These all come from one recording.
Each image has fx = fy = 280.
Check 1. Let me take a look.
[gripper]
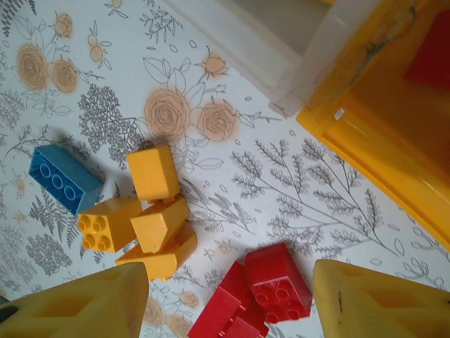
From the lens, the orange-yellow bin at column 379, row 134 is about 0.116 m away.
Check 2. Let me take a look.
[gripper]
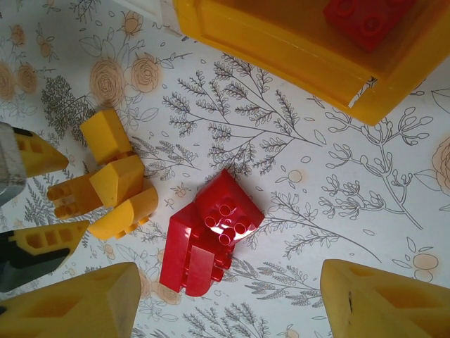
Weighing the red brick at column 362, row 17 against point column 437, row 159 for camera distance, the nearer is the red brick at column 362, row 17.
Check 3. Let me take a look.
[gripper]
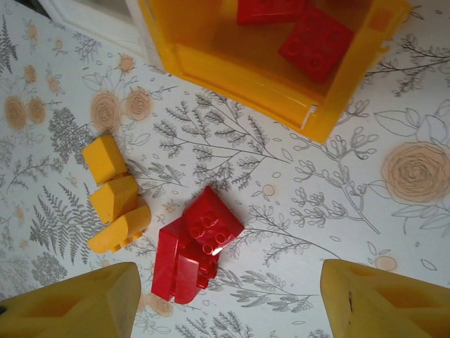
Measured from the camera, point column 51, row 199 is 0.325 m away.
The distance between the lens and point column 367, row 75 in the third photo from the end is 0.147 m.
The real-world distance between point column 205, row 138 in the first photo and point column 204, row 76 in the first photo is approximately 0.043 m.
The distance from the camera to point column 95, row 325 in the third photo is 0.065 m.
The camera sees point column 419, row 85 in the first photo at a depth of 0.140 m.
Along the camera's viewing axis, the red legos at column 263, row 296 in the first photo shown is 0.188 m out.
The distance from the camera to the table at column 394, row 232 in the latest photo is 0.181 m.
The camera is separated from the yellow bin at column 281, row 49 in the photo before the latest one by 0.133 m.
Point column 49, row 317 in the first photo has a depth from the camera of 0.060 m.
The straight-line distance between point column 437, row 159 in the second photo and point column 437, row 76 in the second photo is 0.044 m.
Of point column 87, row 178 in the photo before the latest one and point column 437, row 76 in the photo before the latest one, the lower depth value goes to point column 437, row 76 in the photo before the latest one.
